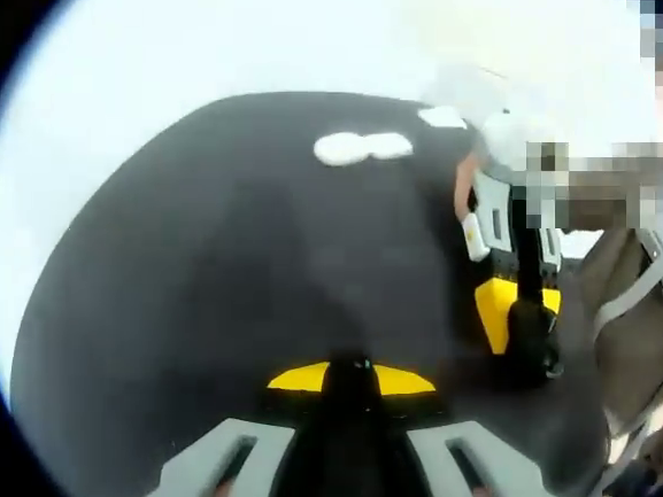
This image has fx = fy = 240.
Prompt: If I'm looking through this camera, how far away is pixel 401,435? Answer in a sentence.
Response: The depth is 5.2 cm.

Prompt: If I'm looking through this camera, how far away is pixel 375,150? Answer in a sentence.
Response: The depth is 26.1 cm.

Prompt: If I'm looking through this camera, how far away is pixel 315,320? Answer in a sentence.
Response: The depth is 13.9 cm.

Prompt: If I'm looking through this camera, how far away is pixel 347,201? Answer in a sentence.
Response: The depth is 21.3 cm.

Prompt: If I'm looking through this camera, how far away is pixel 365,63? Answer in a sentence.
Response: The depth is 47.4 cm.

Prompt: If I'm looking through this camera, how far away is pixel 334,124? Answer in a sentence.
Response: The depth is 34.4 cm.

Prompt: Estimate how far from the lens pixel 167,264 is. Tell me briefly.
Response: Maybe 16.5 cm.

